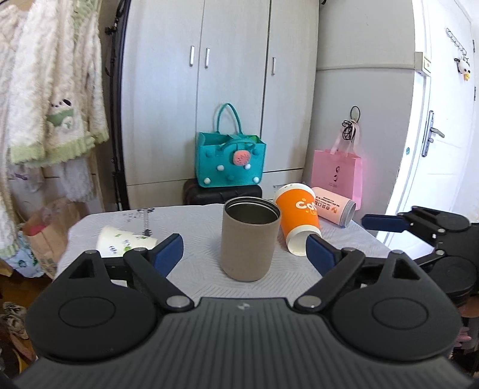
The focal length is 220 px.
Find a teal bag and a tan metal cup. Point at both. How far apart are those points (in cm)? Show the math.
Teal bag: at (227, 159), depth ≈ 90.6 cm
Tan metal cup: at (250, 230), depth ≈ 25.1 cm
Difference in the image plane ≈ 17.0 cm
Depth difference = 90.6 - 25.1 = 65.5 cm
Straight-line distance = √(difference in the image plane² + depth difference²) = √(17.0² + 65.5²) = 67.7 cm
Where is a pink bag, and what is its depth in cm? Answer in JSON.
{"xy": [336, 171], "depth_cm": 102.7}
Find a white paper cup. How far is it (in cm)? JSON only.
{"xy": [113, 242], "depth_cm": 25.0}
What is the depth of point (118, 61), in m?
0.715
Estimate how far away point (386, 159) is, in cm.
80.8
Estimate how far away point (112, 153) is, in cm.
108.9
